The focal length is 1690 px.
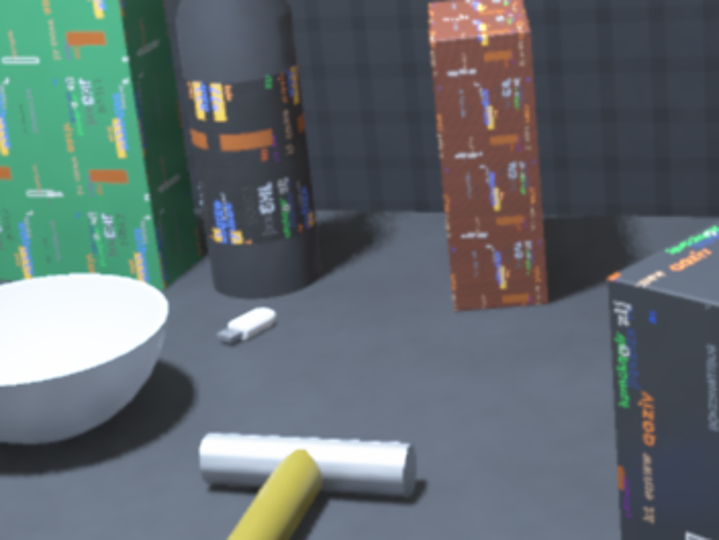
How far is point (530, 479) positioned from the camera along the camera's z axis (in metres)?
0.87

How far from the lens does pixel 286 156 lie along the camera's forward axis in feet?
3.63

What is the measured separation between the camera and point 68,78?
1.13 meters

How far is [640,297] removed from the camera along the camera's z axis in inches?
26.93

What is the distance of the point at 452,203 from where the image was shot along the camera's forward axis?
105.3cm

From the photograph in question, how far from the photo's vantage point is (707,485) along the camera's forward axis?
2.268 feet
